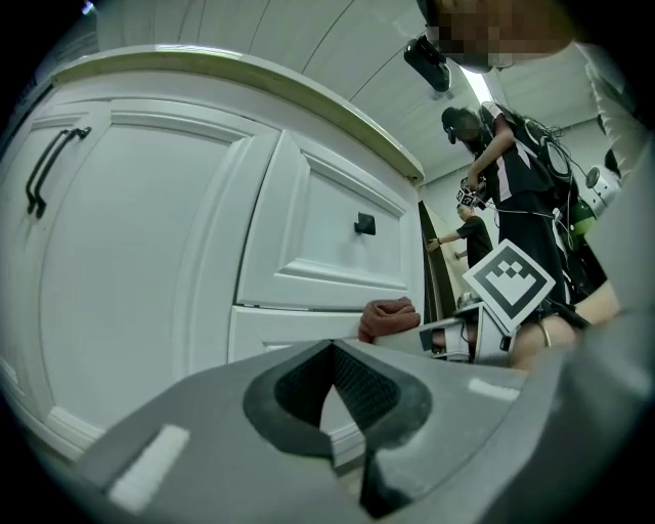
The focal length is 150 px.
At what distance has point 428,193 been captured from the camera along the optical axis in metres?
2.552

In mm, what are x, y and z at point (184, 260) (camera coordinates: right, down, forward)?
(-124, -1, 105)

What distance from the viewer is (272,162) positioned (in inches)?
6.15

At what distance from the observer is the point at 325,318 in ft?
0.535

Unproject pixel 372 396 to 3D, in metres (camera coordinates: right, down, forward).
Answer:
(0.023, 0.071, 0.064)

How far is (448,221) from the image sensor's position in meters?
2.130

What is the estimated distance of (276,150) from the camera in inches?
6.31

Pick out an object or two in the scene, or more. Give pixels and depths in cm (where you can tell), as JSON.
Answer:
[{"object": "cloth", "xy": [389, 319], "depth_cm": 15.9}, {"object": "person", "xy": [508, 154]}]

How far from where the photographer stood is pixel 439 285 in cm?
146.0

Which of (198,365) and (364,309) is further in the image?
(364,309)

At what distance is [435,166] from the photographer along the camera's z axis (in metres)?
2.245

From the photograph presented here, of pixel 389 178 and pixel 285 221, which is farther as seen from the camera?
pixel 389 178

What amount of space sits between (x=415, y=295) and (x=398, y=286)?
62 millimetres

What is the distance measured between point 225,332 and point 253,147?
20.0 cm

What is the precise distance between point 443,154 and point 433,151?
0.628ft

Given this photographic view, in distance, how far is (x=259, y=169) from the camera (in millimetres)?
149

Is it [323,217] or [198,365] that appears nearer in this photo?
[198,365]

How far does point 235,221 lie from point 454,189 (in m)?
3.293
